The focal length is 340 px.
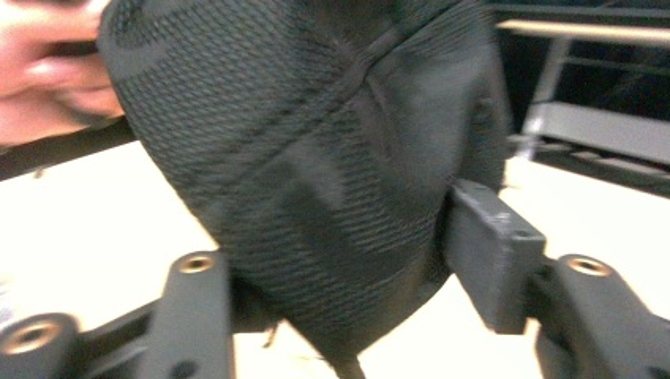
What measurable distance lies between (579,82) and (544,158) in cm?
44.6

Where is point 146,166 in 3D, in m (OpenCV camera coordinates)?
(-0.291, -0.035, 0.529)

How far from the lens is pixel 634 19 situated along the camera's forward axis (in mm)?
877

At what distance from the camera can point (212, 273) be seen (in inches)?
2.68

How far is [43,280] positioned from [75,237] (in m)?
0.07

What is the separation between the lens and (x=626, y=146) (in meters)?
1.47

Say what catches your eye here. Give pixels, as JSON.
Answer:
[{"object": "black mesh cap", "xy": [316, 158]}]

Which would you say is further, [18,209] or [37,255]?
[18,209]

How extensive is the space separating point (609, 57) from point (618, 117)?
0.971ft

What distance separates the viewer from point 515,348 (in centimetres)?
27.3

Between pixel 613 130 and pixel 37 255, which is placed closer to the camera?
pixel 37 255

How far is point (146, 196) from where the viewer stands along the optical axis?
455mm

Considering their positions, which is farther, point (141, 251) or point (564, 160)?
point (564, 160)

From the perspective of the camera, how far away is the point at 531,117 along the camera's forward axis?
64.12 inches

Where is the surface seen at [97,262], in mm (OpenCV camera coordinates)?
(-242, 75, 348)

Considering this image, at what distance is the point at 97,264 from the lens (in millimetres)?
345

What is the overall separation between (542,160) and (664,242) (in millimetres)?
1720

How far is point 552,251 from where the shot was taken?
372 millimetres
